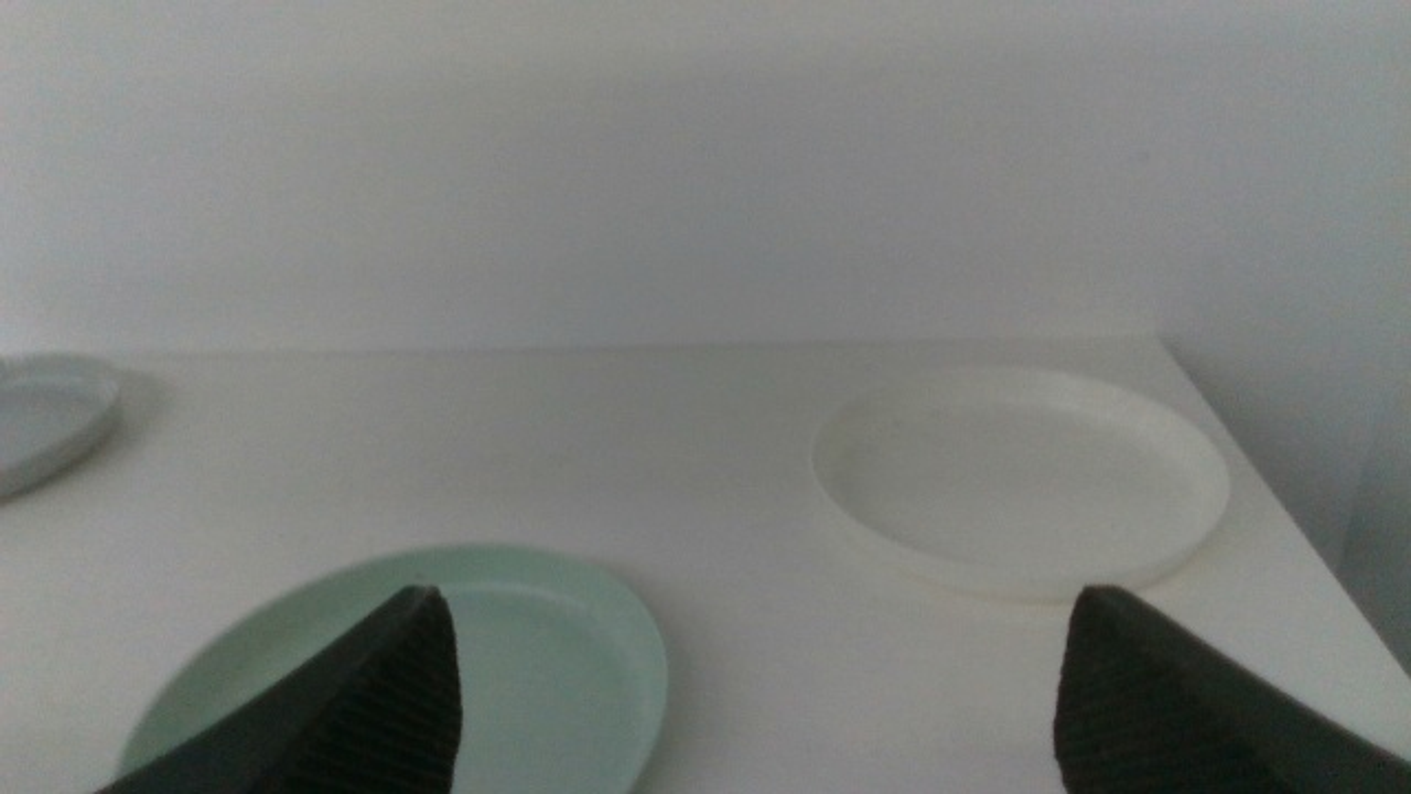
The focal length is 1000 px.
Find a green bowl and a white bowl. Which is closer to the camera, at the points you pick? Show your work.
Green bowl: pixel (543, 676), depth ≈ 38.5 cm
White bowl: pixel (1019, 477), depth ≈ 49.7 cm
Compare the depths: 38.5 < 49.7
Answer: green bowl
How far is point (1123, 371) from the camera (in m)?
0.595
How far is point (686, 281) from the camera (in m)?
0.639
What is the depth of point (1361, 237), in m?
0.593
